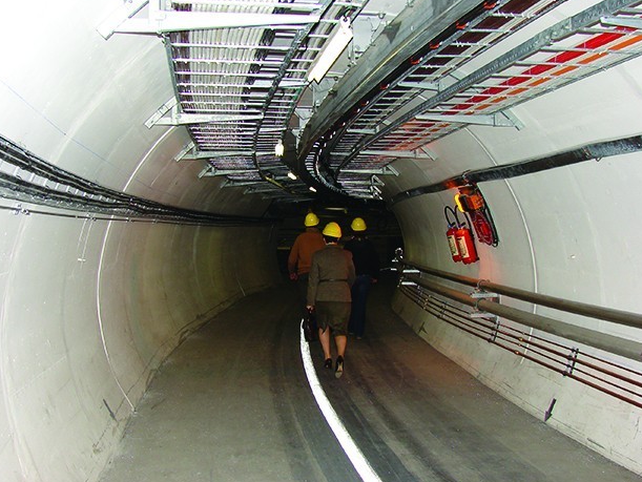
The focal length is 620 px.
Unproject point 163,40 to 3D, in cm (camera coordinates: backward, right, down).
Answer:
(-423, -108, -138)

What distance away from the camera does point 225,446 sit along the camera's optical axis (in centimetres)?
576

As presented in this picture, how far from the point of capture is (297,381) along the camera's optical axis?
8.01m

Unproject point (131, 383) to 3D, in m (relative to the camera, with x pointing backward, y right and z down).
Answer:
(-7.05, -2.16, 1.64)

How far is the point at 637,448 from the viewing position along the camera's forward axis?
16.5ft

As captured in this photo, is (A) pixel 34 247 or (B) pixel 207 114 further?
(B) pixel 207 114

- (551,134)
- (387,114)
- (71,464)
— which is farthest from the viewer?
(387,114)

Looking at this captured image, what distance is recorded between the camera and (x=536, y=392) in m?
6.61

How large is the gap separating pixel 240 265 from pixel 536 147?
13.8 m

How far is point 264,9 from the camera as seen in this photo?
3.97 m

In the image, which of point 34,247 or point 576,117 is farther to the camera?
point 576,117

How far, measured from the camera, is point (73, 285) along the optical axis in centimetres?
569

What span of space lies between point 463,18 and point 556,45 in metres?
0.87

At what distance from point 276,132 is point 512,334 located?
4.00 meters

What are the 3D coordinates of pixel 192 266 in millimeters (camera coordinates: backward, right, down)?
(-13550, -2817, 554)

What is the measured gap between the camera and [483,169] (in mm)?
7593

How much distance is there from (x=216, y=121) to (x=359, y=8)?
278 centimetres

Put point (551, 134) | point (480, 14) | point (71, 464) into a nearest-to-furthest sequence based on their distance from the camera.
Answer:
point (480, 14) → point (71, 464) → point (551, 134)

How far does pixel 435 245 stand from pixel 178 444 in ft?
25.8

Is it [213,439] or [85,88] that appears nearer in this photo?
[85,88]

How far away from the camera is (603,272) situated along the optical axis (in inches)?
229

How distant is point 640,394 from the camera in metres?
5.15

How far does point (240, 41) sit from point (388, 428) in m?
3.94
